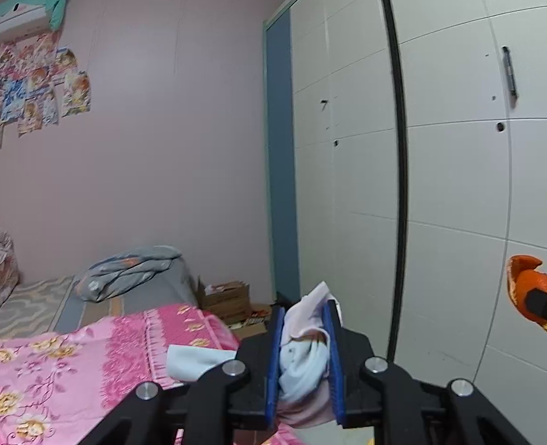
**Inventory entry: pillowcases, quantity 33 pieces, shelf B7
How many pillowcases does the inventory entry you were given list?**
The entry lists 33 pieces.

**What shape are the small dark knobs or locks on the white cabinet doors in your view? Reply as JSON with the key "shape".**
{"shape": "round"}

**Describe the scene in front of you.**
A bedroom with pale walls is in view, with a bed covered in pink floral fabric on the left and tall white cabinet doors on the right. In the foreground, dark gripper fingers with blue pads are holding a light-coloured piece of cloth. Behind the bed are a folded blanket and some cardboard boxes near the corner.

**Along the viewing direction, how far away is the point at (304, 358) in mm? Leave out the unit.**
93

**is the surface at (488, 165) behind the surface at (421, 240) depth-wise
(yes/no)**
no

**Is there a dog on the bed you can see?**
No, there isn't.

